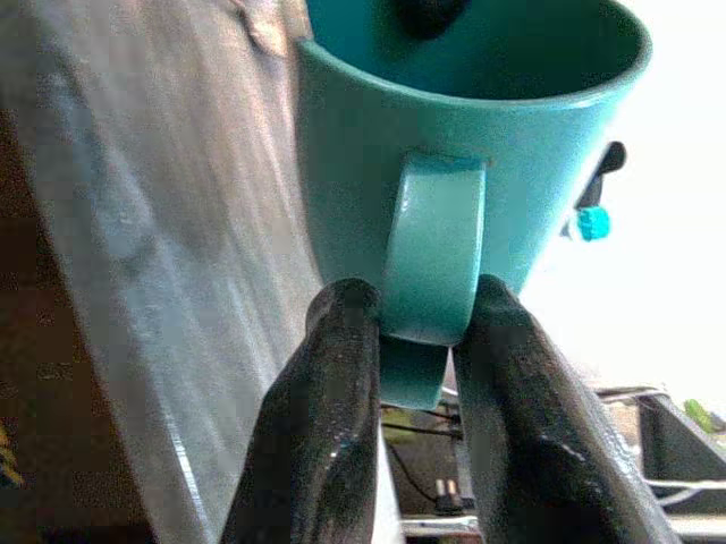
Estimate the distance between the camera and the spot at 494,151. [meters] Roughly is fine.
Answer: The camera is 0.09 metres from the spot at 494,151.
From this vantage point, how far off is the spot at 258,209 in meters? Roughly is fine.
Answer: 0.21 metres.
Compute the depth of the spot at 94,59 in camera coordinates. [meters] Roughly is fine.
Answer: About 0.12 metres from the camera.
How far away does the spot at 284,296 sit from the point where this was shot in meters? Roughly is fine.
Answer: It's 0.22 metres away.
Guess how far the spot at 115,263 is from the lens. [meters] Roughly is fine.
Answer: It's about 0.12 metres away.
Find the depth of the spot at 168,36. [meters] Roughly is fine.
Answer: Close to 0.16 metres.
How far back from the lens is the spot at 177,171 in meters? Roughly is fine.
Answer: Looks like 0.15 metres.
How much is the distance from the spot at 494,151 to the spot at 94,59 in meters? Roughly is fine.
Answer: It's about 0.10 metres.
